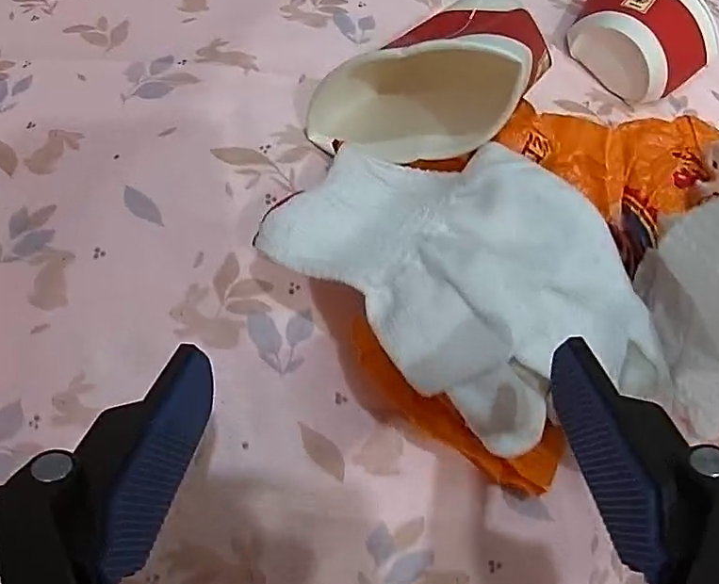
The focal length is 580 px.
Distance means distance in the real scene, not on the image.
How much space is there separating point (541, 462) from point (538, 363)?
0.042m

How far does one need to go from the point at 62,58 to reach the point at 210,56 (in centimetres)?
7.0

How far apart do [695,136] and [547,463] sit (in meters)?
0.163

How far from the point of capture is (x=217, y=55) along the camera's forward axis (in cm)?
23.1

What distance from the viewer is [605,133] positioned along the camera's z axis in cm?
21.9

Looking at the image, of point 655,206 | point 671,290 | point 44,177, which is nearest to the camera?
point 671,290

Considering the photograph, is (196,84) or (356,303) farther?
(196,84)

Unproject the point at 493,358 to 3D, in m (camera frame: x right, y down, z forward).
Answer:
(0.034, 0.018, 0.146)

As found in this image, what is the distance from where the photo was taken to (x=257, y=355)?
18.2cm

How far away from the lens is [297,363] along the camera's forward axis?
0.183 metres

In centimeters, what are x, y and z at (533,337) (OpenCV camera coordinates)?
(4.6, 1.3, 15.0)

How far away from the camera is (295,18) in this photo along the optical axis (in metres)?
0.249

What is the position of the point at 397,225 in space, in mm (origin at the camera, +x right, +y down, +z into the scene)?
(11, -19, 165)

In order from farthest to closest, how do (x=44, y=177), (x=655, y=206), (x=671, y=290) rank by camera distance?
(x=655, y=206) → (x=44, y=177) → (x=671, y=290)

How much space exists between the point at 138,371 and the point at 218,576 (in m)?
0.067

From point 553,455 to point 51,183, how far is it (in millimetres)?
201

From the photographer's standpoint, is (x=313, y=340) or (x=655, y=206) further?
(x=655, y=206)

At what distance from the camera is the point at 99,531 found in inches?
2.79

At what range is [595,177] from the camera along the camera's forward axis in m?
0.224

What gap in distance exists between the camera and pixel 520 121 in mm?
198

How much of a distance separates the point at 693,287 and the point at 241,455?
0.139 m

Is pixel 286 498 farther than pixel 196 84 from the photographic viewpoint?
No

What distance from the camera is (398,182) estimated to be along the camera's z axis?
183mm
